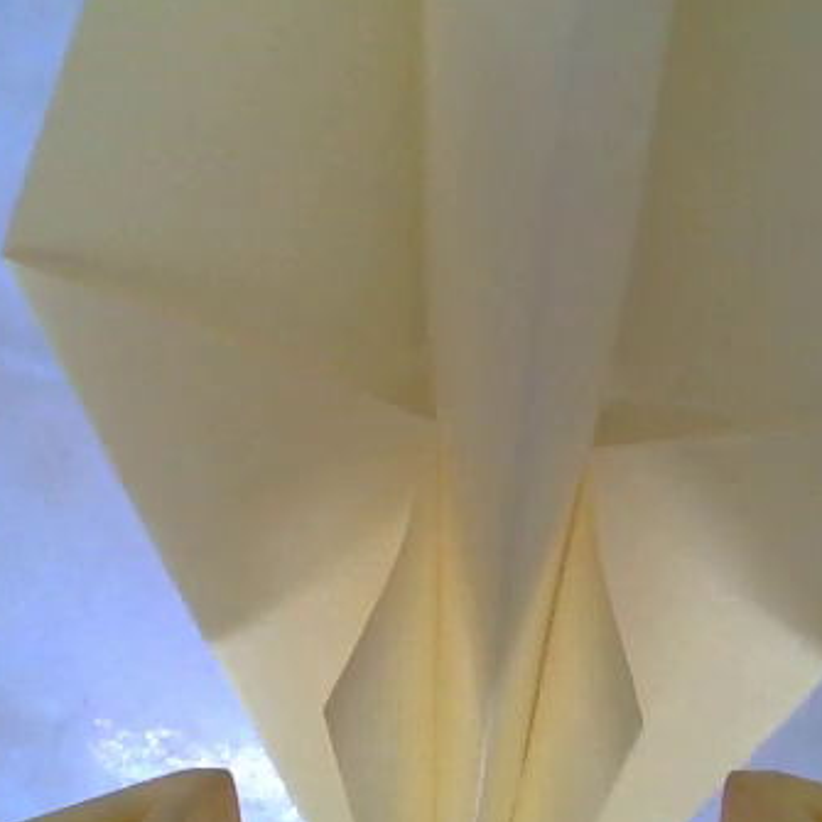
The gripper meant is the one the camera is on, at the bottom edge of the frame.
**Question:** Is the gripper lined up with the plane seen at (550, 344) to within 3cm?
**Answer:** Nope

**Question:** In the approach direction, what's the distance between the fingertips and the plane seen at (550, 344)? In cm, please.
**Answer:** About 1.7cm

